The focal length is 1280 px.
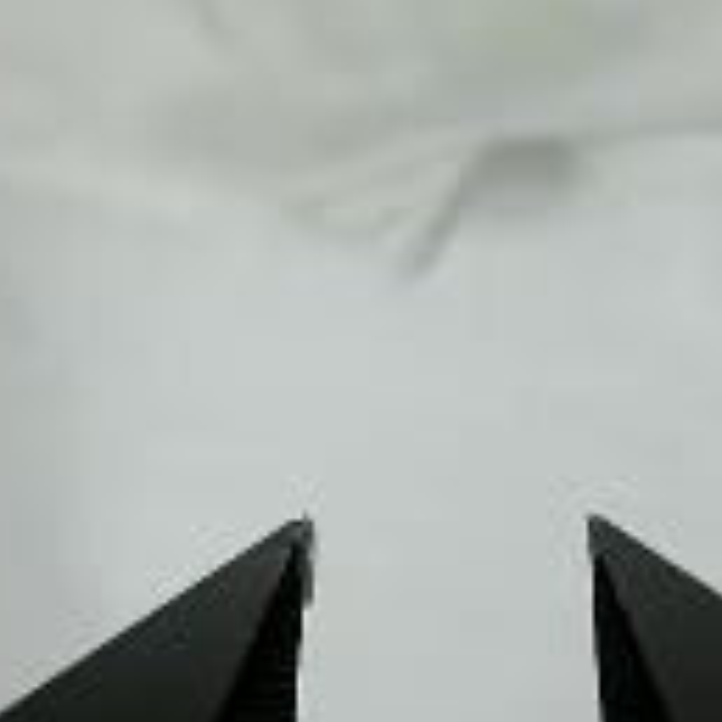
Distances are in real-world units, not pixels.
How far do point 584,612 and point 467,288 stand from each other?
0.288 feet

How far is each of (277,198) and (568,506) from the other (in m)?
0.095

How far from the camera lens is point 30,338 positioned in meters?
0.333

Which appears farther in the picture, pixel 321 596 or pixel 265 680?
pixel 321 596

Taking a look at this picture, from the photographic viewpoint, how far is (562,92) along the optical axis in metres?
0.240

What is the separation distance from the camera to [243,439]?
1.052 ft

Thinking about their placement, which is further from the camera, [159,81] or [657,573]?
[159,81]

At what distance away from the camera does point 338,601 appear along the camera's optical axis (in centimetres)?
33.6

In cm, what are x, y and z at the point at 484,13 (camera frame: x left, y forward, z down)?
(-2.3, 23.8, -6.5)

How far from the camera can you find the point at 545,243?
0.257 metres

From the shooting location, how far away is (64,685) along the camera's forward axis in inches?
4.70

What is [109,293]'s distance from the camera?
1.029 feet

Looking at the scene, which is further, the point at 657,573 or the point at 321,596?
the point at 321,596

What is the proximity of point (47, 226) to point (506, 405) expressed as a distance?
11.9cm

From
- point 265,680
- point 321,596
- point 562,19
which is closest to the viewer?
point 265,680

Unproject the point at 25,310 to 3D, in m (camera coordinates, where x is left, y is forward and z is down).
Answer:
(0.086, 0.328, -0.013)

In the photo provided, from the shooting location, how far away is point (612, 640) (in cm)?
15.1

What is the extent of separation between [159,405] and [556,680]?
0.121m

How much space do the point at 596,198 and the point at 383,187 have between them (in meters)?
0.045

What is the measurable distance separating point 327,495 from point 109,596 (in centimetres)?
9.4

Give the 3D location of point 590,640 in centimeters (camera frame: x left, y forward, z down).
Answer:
(-5.5, 30.7, 6.7)

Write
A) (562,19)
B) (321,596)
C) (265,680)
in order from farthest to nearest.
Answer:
(321,596) > (562,19) > (265,680)

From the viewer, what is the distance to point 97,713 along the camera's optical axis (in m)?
0.113
